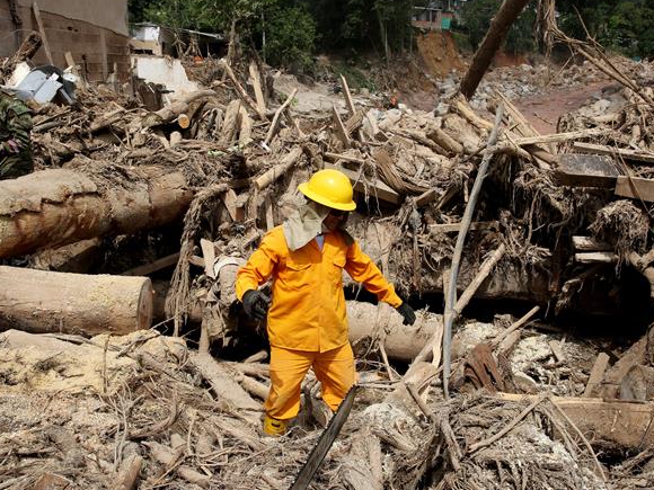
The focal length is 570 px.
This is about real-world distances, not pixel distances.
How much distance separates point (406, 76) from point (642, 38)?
13765mm

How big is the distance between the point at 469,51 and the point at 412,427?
1692 inches

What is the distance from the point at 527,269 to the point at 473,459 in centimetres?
386

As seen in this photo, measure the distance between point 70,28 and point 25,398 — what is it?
10777 millimetres

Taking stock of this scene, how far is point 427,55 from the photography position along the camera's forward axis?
38.2m

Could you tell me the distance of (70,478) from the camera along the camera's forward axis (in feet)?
9.02

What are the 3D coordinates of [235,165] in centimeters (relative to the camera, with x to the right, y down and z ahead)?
(-100, -87, 615)

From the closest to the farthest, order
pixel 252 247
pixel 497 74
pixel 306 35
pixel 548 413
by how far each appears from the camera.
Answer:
pixel 548 413 → pixel 252 247 → pixel 306 35 → pixel 497 74

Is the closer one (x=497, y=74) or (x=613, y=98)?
(x=613, y=98)

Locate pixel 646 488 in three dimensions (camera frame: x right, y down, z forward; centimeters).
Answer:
(186, 142, 328)

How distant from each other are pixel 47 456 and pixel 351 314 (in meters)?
3.00

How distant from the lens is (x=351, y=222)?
6.36 metres

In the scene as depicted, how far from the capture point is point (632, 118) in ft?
20.6

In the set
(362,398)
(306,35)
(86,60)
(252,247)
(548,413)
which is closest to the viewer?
(548,413)

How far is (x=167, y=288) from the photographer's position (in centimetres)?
579

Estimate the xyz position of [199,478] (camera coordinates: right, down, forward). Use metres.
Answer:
(-0.68, 1.24, 3.02)

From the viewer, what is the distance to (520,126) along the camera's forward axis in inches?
246

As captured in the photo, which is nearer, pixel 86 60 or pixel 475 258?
pixel 475 258

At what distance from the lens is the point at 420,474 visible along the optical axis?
111 inches

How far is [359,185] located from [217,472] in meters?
3.67

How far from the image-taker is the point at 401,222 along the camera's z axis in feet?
20.1

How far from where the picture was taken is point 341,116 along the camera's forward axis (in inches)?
282

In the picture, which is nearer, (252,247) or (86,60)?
(252,247)
